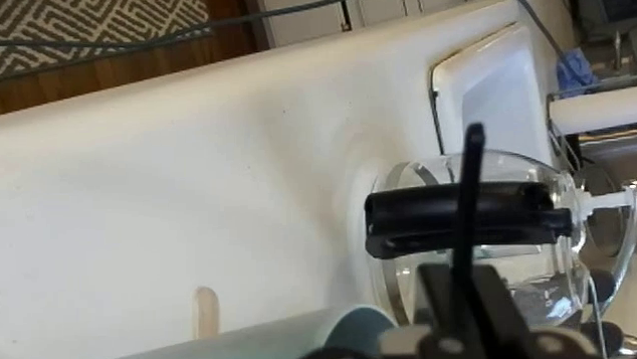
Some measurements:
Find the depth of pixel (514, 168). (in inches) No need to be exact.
It's roughly 20 in from the lens.
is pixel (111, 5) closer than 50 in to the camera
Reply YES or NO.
NO
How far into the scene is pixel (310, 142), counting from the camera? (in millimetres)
Maybe 462 mm.
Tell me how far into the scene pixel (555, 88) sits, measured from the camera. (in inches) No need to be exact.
63 in or so.
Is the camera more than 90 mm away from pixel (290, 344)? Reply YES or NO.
YES
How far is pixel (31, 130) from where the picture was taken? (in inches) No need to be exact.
11 in from the camera.
